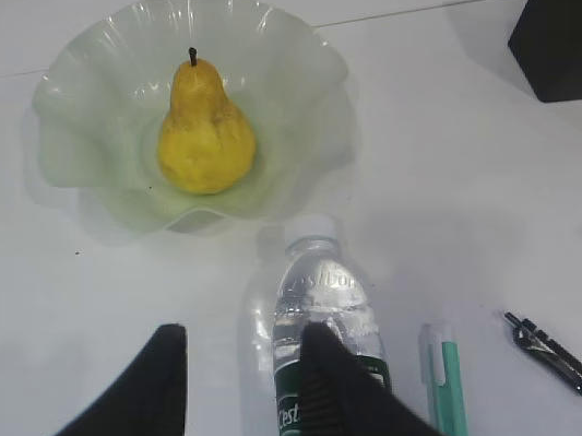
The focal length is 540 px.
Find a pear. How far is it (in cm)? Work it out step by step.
Location: (206, 146)
Edges: (195, 192), (222, 84)
Size in pixels = √((222 − 195)² + (192 − 84)²) = 111 px
True size ≈ 7.3 cm
Depth = focal length × true size ÷ size in pixels = 540 × 7.3 ÷ 111 = 35.5 cm
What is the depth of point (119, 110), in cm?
42.3
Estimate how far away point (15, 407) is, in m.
0.317
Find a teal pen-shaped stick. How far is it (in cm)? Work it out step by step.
Location: (447, 389)
Edges: (433, 389), (461, 386)
Size in pixels = √((461 − 433)² + (389 − 386)²) = 28 px
True size ≈ 1.5 cm
Depth = focal length × true size ÷ size in pixels = 540 × 1.5 ÷ 28 = 28.9 cm
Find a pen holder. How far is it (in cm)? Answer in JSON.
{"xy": [546, 37], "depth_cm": 40.7}
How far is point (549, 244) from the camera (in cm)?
35.8
